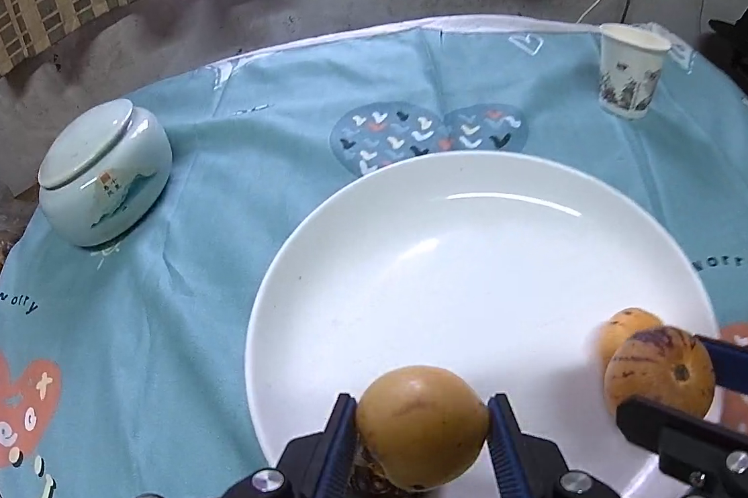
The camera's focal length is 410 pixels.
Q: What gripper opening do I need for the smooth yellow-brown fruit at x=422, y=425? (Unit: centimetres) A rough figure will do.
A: It's about 3 centimetres across.
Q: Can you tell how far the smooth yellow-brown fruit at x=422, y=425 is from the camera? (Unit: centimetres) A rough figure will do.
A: The camera is 10 centimetres from the smooth yellow-brown fruit at x=422, y=425.
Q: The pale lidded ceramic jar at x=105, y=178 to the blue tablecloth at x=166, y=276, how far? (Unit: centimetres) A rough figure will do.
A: About 10 centimetres.
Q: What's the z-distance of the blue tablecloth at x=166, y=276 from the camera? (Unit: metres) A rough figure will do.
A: It's roughly 0.26 metres from the lens.
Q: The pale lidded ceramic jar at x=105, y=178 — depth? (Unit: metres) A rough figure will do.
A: The pale lidded ceramic jar at x=105, y=178 sits about 0.24 metres away.
